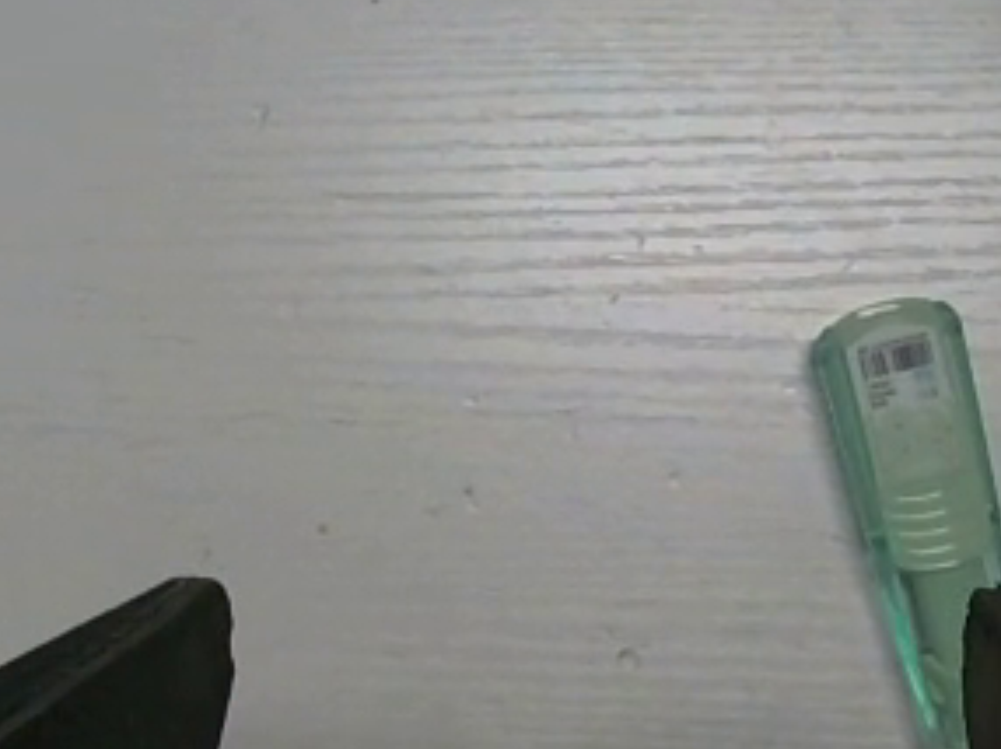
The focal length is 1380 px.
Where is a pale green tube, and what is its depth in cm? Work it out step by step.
Location: (911, 502)
Opposite edges: (866, 549), (997, 511)
Span in the image = √((997 − 866)² + (549 − 511)²) = 136 px
Actual span ≈ 2.5 cm
Depth = focal length × actual span / span in the image = 1380 × 2.5 / 136 = 25.4 cm
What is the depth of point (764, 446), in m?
0.26
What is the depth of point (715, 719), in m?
0.26
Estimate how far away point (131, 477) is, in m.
0.26
